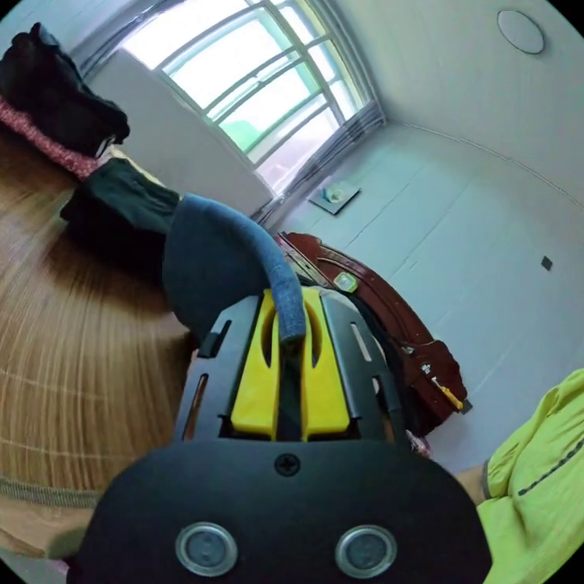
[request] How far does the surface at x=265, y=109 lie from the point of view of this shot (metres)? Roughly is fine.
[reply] 2.5 meters
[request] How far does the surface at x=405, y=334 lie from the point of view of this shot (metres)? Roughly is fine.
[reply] 1.9 meters
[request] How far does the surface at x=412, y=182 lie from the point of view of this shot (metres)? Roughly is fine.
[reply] 2.5 meters
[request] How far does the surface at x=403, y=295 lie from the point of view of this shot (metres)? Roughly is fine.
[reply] 2.1 meters
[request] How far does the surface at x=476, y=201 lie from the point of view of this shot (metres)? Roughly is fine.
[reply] 2.0 meters
